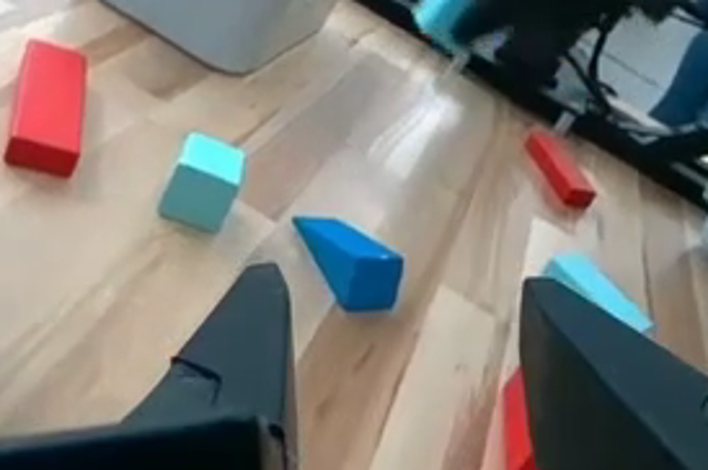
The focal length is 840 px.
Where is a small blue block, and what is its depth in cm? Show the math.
Pixel: (357, 267)
Endpoints: (324, 273), (378, 243)
Apparent size = sqrt((378 - 324)^2 + (273 - 243)^2) = 62 px
Actual size: about 3.0 cm
Depth = focal length * actual size / apparent size = 840 * 3.0 / 62 = 40.6 cm
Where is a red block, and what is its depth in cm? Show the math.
Pixel: (47, 112)
Endpoints: (16, 103), (82, 113)
Apparent size = sqrt((82 - 16)^2 + (113 - 103)^2) = 67 px
Actual size: about 2.9 cm
Depth = focal length * actual size / apparent size = 840 * 2.9 / 67 = 36.4 cm
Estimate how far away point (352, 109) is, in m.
0.572
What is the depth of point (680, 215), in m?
0.720
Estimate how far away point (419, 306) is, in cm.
42.5
